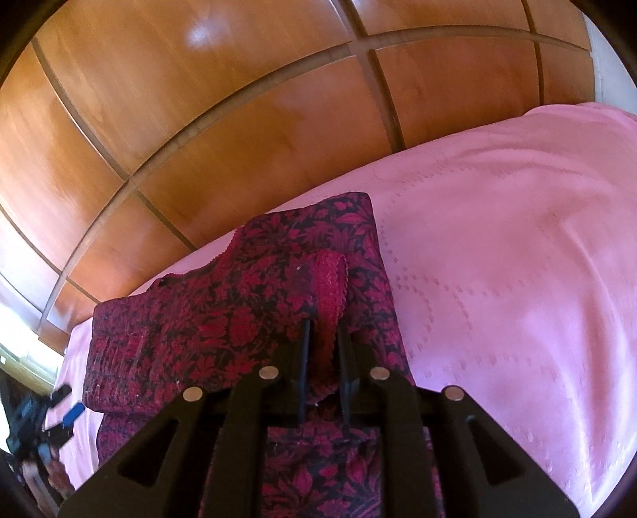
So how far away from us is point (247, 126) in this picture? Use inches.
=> 11.5 in
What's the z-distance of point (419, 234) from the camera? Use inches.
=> 7.6 in
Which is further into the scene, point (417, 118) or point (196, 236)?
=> point (196, 236)
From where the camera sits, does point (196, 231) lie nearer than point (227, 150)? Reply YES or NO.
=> NO
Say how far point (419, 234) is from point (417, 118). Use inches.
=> 9.6 in
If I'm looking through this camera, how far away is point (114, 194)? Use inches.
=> 11.6 in
